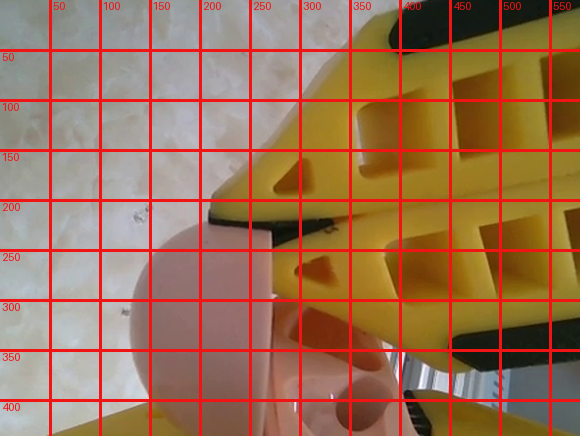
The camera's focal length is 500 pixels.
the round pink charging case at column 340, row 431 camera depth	70 mm
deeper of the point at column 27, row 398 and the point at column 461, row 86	the point at column 27, row 398
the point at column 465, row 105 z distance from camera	69 mm
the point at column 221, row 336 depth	61 mm
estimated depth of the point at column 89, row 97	287 mm
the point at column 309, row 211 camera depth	70 mm
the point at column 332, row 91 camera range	67 mm
